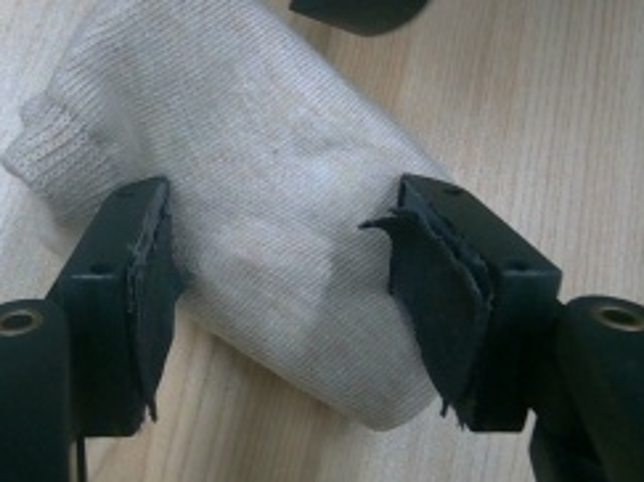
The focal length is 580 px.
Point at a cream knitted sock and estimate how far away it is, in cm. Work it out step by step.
Position in the image: (194, 96)
Endpoints: (188, 285), (362, 96)
Size in pixels = sqrt((362 - 188)**2 + (285 - 96)**2) = 257 px
Actual size ~ 4.5 cm
Depth = focal length * actual size / size in pixels = 580 * 4.5 / 257 = 10.2 cm
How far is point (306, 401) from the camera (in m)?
0.121
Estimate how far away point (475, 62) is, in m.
0.143
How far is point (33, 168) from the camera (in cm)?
9.1
